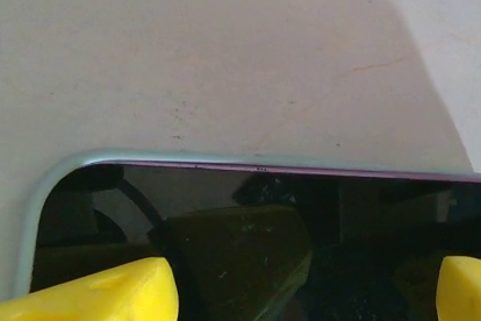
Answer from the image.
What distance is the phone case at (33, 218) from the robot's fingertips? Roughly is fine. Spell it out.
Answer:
Six centimetres.
